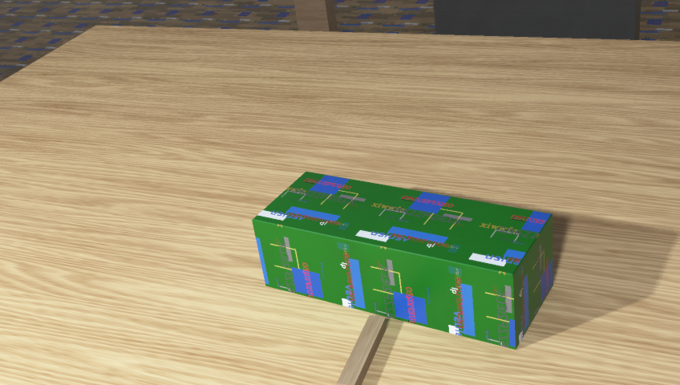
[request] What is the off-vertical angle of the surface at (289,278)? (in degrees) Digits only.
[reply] 0
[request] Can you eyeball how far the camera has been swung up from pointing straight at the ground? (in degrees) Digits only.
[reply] 60
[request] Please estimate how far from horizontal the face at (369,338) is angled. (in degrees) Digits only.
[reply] 0
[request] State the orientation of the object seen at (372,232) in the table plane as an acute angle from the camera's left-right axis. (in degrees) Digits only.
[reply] 30
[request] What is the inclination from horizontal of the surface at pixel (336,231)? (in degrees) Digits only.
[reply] 0
